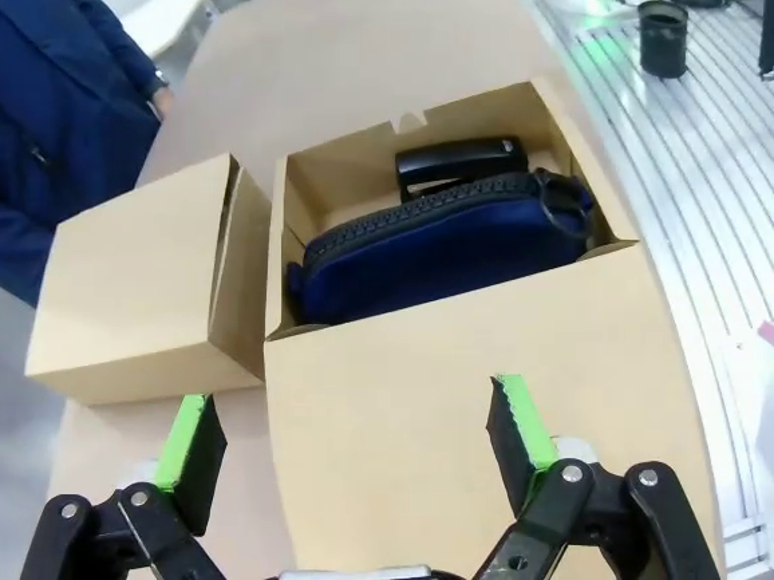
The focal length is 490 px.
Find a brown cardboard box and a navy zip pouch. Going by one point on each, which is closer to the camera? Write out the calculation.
Brown cardboard box: pixel (156, 318), depth ≈ 35.1 cm
Navy zip pouch: pixel (501, 228), depth ≈ 28.3 cm
Comparison: 28.3 < 35.1
Answer: navy zip pouch
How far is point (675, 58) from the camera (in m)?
0.556
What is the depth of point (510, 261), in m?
0.294
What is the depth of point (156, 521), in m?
0.084
